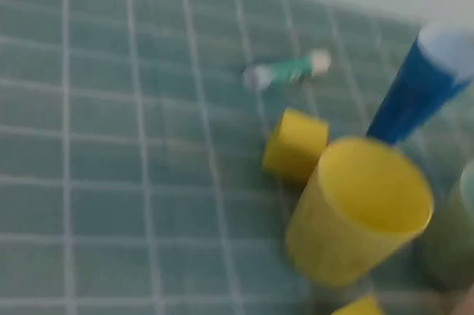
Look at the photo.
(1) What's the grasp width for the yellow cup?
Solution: 0.068 m
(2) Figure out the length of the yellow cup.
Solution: 0.096 m
